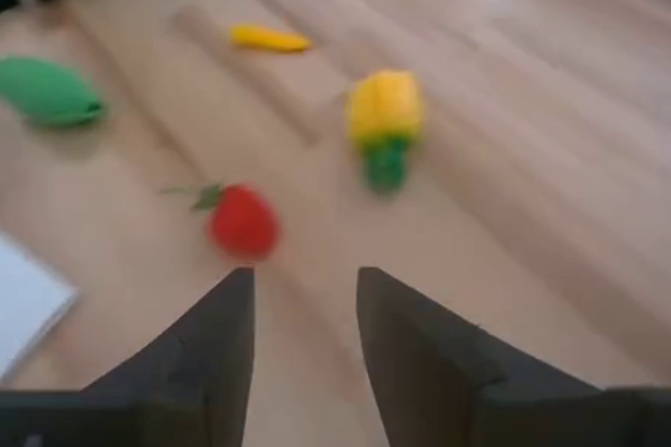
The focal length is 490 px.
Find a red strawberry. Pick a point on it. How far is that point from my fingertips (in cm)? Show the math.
Where the fingertips would meet: pixel (313, 282), depth ≈ 10.9 cm
Red strawberry: pixel (245, 231), depth ≈ 28.5 cm
Ahead = object depth - fingertip depth = 28.5 - 10.9 = 17.6 cm
Right of the fingertips ≈ -2.3 cm
Down from the fingertips ≈ 0.1 cm
Total distance = sqrt(ahead^2 + right^2 + down^2) = sqrt(17.6^2 + (-2.3)^2 + 0.1^2) = 17.7 cm
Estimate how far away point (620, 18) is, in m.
0.372
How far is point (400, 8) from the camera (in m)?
0.411
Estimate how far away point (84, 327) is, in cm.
28.9
